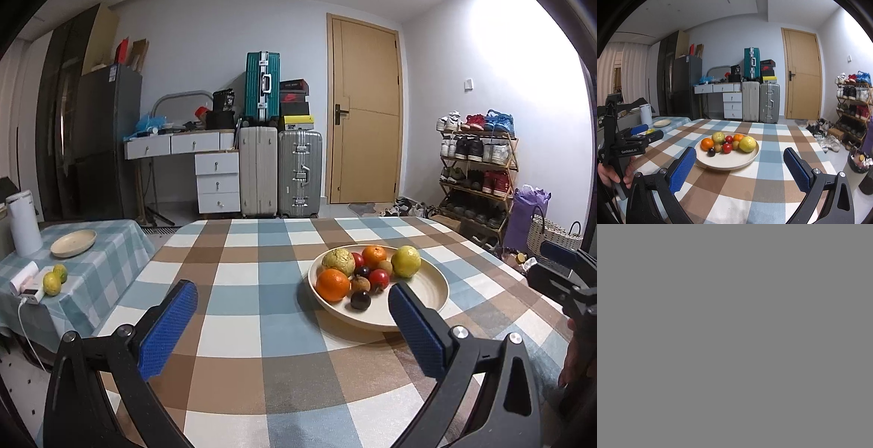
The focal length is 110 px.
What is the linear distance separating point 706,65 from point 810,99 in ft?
9.999

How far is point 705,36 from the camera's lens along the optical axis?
2.408 m

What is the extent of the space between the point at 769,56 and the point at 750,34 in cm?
86.2

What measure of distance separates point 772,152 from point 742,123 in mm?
365

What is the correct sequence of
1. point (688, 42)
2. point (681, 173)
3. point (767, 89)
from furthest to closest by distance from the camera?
point (688, 42) > point (767, 89) > point (681, 173)

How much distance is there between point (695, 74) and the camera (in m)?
2.442

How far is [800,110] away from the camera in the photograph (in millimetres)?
2551

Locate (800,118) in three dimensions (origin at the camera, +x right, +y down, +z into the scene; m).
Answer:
(1.666, -0.018, 2.614)

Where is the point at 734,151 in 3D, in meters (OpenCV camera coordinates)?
(-0.021, 0.121, 0.389)

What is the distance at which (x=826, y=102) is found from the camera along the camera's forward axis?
211.6cm

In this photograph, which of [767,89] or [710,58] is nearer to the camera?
[767,89]

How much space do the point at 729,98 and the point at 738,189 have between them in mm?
2177

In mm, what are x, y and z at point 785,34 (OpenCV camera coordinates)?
(1253, -2363, 2025)

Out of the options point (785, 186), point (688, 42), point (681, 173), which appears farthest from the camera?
point (688, 42)

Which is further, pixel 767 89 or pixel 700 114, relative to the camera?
pixel 700 114

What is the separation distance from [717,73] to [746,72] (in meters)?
0.943

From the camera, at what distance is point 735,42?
2.346 meters

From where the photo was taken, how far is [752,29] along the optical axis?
2139mm

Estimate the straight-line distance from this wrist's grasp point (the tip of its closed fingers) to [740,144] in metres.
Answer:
0.245

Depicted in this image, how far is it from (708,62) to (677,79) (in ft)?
3.251

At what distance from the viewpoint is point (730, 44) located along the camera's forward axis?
2.390m

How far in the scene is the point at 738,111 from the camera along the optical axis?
2335mm

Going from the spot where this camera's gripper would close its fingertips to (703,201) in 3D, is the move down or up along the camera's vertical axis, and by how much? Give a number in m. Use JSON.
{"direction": "down", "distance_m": 0.151}

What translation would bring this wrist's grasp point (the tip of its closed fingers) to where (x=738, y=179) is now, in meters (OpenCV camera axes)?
(-0.005, 0.127, 0.127)

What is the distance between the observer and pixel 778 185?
225 millimetres

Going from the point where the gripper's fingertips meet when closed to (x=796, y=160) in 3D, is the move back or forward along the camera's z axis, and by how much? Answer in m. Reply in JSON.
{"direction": "back", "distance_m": 0.043}

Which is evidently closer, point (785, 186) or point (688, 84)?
point (785, 186)
